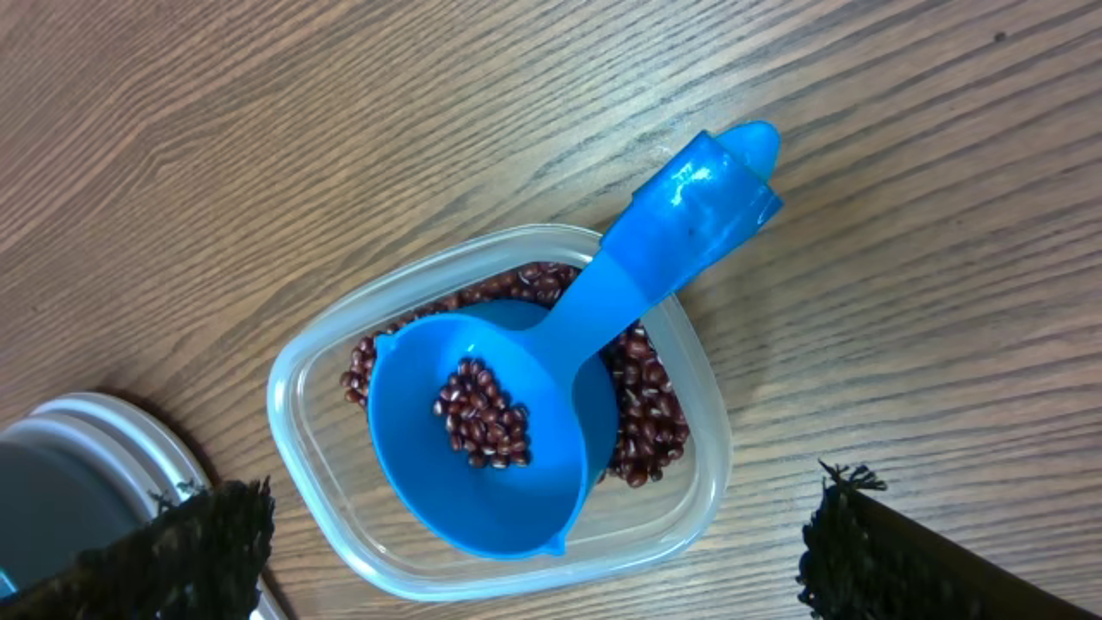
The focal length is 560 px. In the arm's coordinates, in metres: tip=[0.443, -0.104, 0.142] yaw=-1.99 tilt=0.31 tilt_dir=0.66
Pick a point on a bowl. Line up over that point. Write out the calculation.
Bowl: at (644, 522)
Where the gripper would land: (631, 327)
Offset right in the picture ≈ 0.010 m
Offset up in the picture ≈ -0.062 m
Picture right, in the arm's axes = (cos(yaw), sin(yaw)) = (cos(-1.99), sin(-1.99)) = (-0.407, -0.913)
Picture up, in the arm's axes = (-sin(yaw), cos(yaw)) = (0.913, -0.407)
Move = offset right * picture right + offset up * picture up = 0.010 * (-0.407, -0.913) + (-0.062) * (0.913, -0.407) = (-0.061, 0.016) m
Target = tip + move = (0.443, -0.104) + (-0.061, 0.016) = (0.382, -0.088) m
Length of the move = sqrt((-0.061)^2 + 0.016^2) = 0.063 m
Already lined up (within 0.02 m)? 0.063 >= 0.02, so no
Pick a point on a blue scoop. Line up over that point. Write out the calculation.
Blue scoop: at (500, 510)
Where the gripper would land: (631, 327)
Offset right in the picture ≈ -0.044 m
Offset up in the picture ≈ -0.073 m
Picture right, in the arm's axes = (cos(yaw), sin(yaw)) = (cos(-1.99), sin(-1.99)) = (-0.407, -0.913)
Picture up, in the arm's axes = (-sin(yaw), cos(yaw)) = (0.913, -0.407)
Move = offset right * picture right + offset up * picture up = -0.044 * (-0.407, -0.913) + (-0.073) * (0.913, -0.407) = (-0.049, 0.070) m
Target = tip + move = (0.443, -0.104) + (-0.049, 0.070) = (0.394, -0.034) m
Length of the move = sqrt((-0.049)^2 + 0.070^2) = 0.085 m
Already lined up (within 0.02 m)? 0.085 >= 0.02, so no
